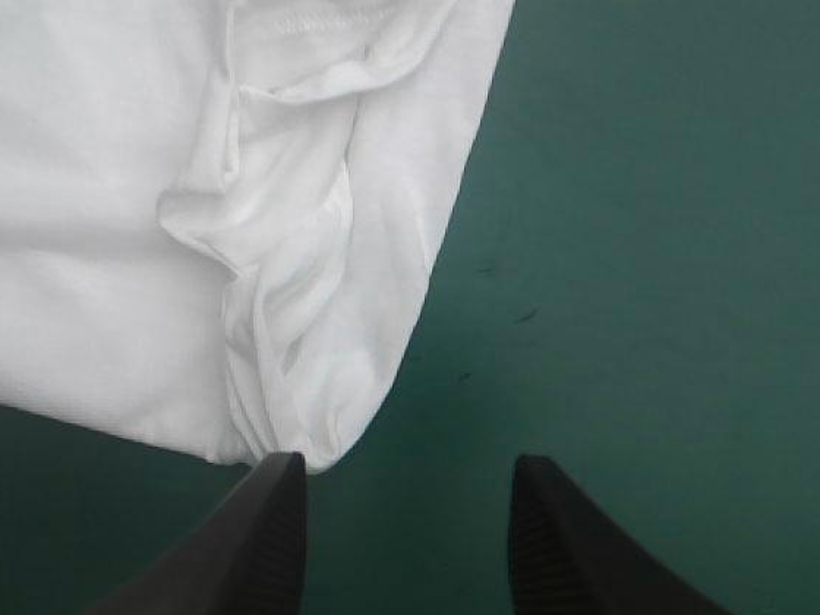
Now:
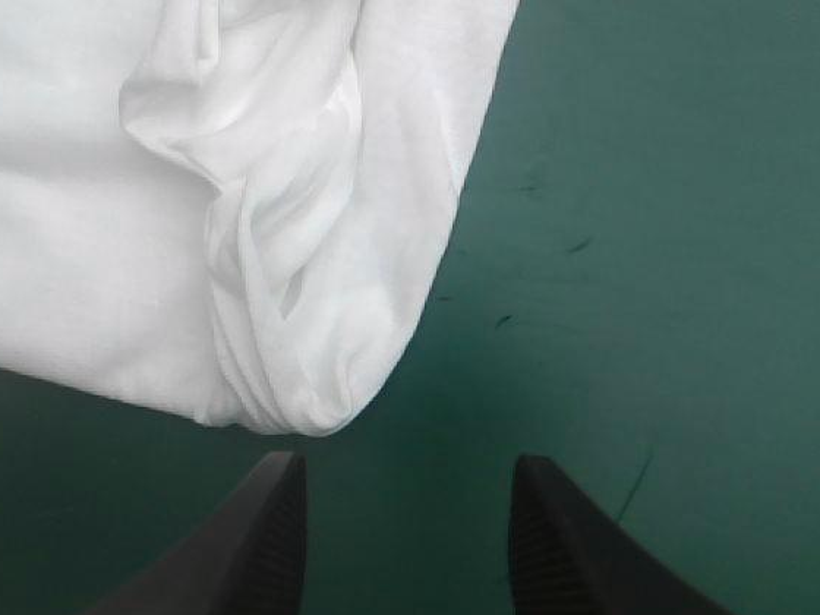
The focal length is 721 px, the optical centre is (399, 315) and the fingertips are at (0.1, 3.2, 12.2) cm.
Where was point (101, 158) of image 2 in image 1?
[136, 244]
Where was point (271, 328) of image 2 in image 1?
[276, 387]
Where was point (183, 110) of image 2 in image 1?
[207, 208]
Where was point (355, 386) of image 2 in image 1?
[342, 433]
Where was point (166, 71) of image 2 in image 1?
[199, 184]
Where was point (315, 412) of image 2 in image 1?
[309, 454]
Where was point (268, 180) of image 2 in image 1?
[278, 268]
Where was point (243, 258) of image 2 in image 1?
[256, 331]
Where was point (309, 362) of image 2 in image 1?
[305, 413]
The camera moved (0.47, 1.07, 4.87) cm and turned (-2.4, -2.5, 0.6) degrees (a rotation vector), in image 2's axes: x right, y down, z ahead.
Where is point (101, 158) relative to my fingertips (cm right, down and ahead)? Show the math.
Match in image 1: (136, 244)
Lens distortion: small
With the camera's turn undone = (136, 244) rotated by (2.4, 2.5, -0.6) degrees = (169, 217)
Parallax in x = 169 - 101 = 68 px
Pixels from centre = 169 - 399 = -230 px
Depth = (focal length * move right - pixels from centre * move ahead) / parallax = (721 * 0.47 - (-230) * 4.87) / 68 = (338.87 - (-1120.1)) / 68 = 1458.97 / 68 = 21.5 cm
Right of the camera = (x - centre x) * depth / focal length = (101 - 399) * 21.5 / 721 = -8.9 cm
Down from the camera = (y - centre y) * depth / focal length = (158 - 315) * 21.5 / 721 = -4.7 cm
Offset = (right, down, depth) - fingertips = (-8.9, -4.7, 21.5) - (0.1, 3.2, 12.2) = (-9.0, -7.9, 9.3) cm
Between the fingers? no
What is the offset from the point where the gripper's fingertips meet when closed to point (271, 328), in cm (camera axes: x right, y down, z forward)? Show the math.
Match in image 1: (276, 387)
Lens distortion: small
With the camera's turn undone = (276, 387) rotated by (2.4, 2.5, -0.6) degrees = (309, 357)
Parallax in x = 309 - 271 = 38 px
Pixels from centre = 309 - 399 = -90 px
Depth = (focal length * move right - pixels from centre * move ahead) / parallax = (721 * 0.47 - (-90) * 4.87) / 38 = (338.87 - (-438.3)) / 38 = 777.17 / 38 = 20.5 cm
Right of the camera = (x - centre x) * depth / focal length = (271 - 399) * 20.5 / 721 = -3.6 cm
Down from the camera = (y - centre y) * depth / focal length = (328 - 315) * 20.5 / 721 = 0.4 cm
Offset = (right, down, depth) - fingertips = (-3.6, 0.4, 20.5) - (0.1, 3.2, 12.2) = (-3.7, -2.8, 8.3) cm
Between the fingers? no
